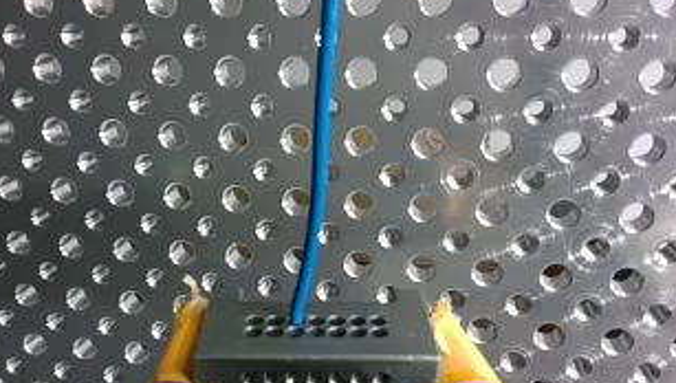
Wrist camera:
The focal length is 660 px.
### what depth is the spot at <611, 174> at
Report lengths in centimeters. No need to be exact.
20 centimeters.

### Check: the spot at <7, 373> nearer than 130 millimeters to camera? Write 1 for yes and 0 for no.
0

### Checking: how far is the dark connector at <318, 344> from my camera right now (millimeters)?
116 millimeters.

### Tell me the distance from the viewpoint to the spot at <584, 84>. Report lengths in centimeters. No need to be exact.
19 centimeters.

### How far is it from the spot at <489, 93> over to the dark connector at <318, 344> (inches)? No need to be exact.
4 inches.

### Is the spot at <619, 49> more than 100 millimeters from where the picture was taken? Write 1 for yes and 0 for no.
1

